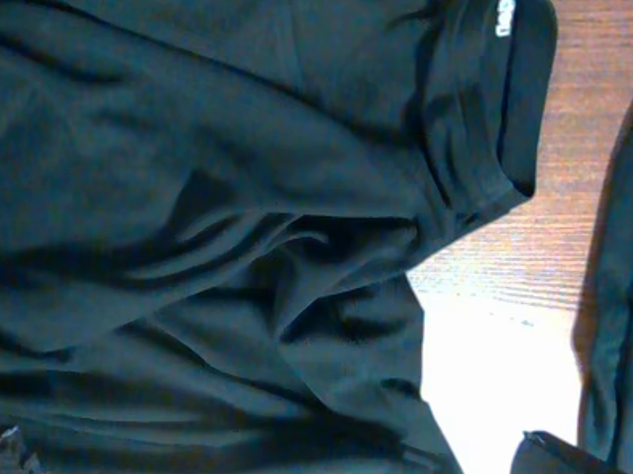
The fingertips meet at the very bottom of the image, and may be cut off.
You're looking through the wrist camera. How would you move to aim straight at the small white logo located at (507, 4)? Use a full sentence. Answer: In its own frame, the gripper should go toward the small white logo located at (507, 4) by 13.1 cm right and 8.5 cm up.
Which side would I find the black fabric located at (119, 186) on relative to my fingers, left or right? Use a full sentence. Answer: Relative to the end effector, the black fabric located at (119, 186) falls on the left.
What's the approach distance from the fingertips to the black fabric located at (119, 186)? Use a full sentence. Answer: The along-axis distance from the fingertips to the black fabric located at (119, 186) works out to 22.9 cm.
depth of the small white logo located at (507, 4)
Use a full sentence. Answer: The distance from the camera to the small white logo located at (507, 4) is 29.1 cm.
